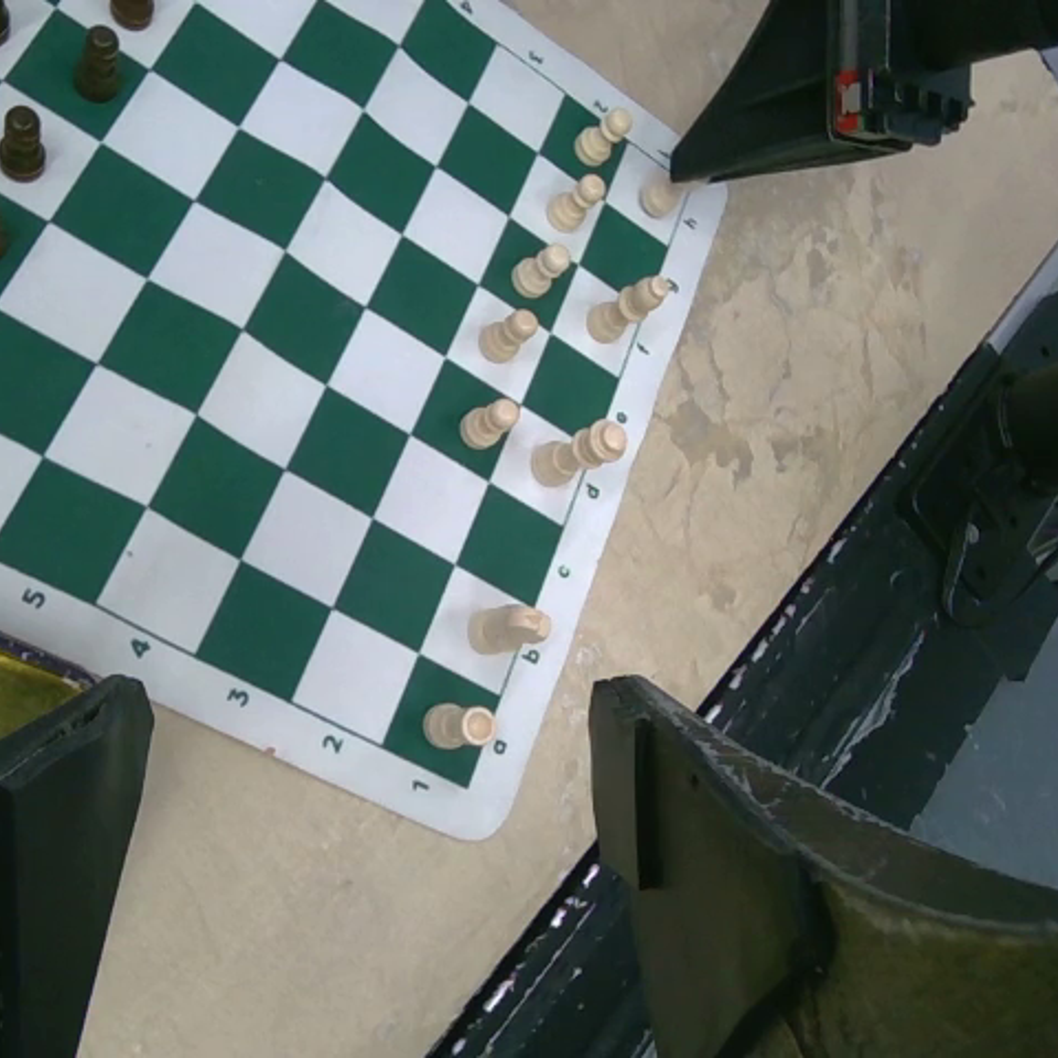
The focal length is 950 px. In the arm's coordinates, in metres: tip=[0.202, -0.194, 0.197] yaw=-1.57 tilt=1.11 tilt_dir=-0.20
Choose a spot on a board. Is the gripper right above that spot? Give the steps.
Board: at (173, 483)
Spot straight below the gripper: (193, 734)
Error right in the image ≈ -0.013 m
Error up in the image ≈ 0.083 m
Image right, in the arm's axes = (cos(yaw), sin(yaw)) = (cos(-1.57), sin(-1.57)) = (0.001, -1.000)
Image up, in the arm's axes = (-sin(yaw), cos(yaw)) = (1.000, 0.001)
Move = error right × image right + error up × image up = -0.013 × (0.001, -1.000) + 0.083 × (1.000, 0.001) = (0.083, 0.013) m
Target = tip + move = (0.202, -0.194) + (0.083, 0.013) = (0.285, -0.181) m
Distance to move = √(0.083² + 0.013²) = 0.084 m
Lined up (within 0.02 m)? 0.084 ≥ 0.02, so no
